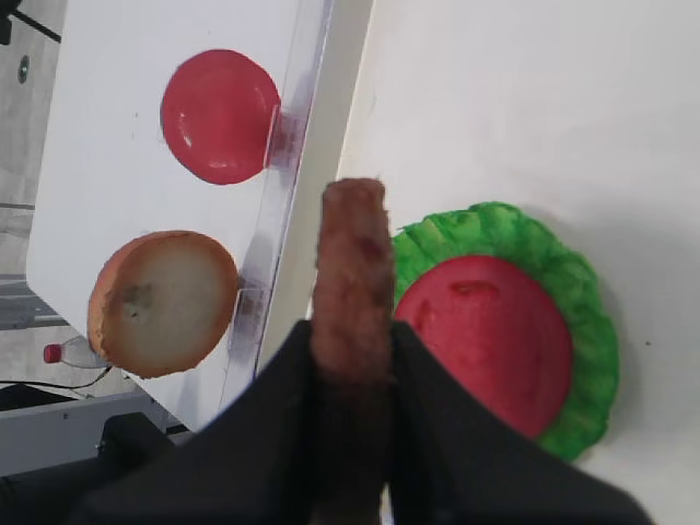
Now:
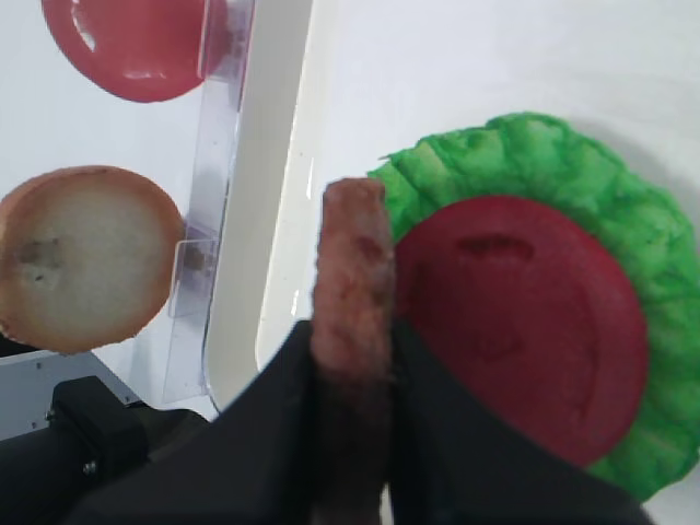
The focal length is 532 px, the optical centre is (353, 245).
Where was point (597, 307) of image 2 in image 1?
[539, 328]
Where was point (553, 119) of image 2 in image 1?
[512, 206]
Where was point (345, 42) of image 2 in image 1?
[371, 146]
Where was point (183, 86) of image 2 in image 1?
[247, 174]
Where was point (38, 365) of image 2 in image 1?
[65, 415]
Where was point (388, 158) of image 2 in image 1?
[403, 228]
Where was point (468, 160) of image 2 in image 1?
[457, 231]
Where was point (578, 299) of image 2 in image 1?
[527, 323]
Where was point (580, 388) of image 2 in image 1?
[530, 382]
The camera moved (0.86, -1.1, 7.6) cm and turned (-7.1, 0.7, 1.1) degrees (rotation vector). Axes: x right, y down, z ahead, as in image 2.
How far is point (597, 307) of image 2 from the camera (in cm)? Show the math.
In image 1: (539, 328)
Lens distortion: small
With the camera's turn undone = (539, 328) rotated by (7.1, -0.7, -1.1) degrees = (531, 258)
Shift in x = 531 - 597 = -66 px
Pixels from centre = 531 - 353 = 178 px
Depth = (focal length * move right - pixels from centre * move ahead) / shift = (532 * 0.86 - 178 * 7.6) / (-66) = (457.52 - 1352.8) / (-66) = -895.28 / (-66) = 13.6 cm
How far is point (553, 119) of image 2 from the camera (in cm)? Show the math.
In image 1: (512, 206)
Lens distortion: small
With the camera's turn undone = (512, 206) rotated by (7.1, -0.7, -1.1) degrees = (506, 136)
Shift in x = 506 - 553 = -47 px
Pixels from centre = 506 - 353 = 153 px
Depth = (focal length * move right - pixels from centre * move ahead) / shift = (532 * 0.86 - 153 * 7.6) / (-47) = (457.52 - 1162.8) / (-47) = -705.28 / (-47) = 15.0 cm
